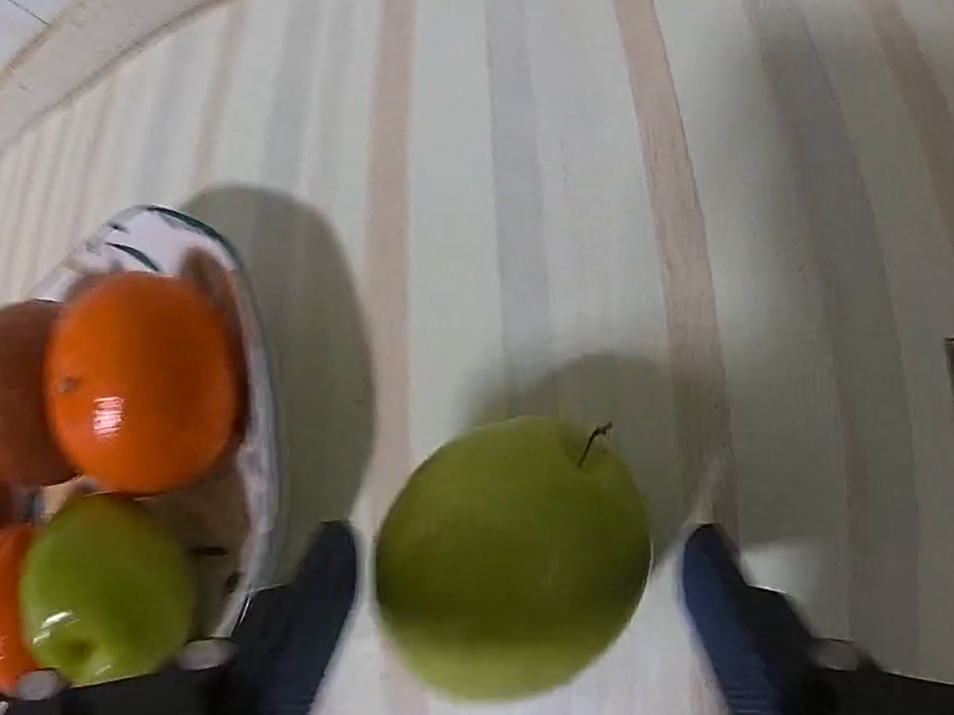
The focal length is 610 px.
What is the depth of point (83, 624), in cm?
11.0
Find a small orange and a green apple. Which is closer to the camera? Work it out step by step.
Small orange: pixel (139, 371), depth ≈ 12.4 cm
Green apple: pixel (513, 545), depth ≈ 9.8 cm
Comparison: 9.8 < 12.4
Closer to the camera: green apple
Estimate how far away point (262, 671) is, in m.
0.073
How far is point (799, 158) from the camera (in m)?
0.141
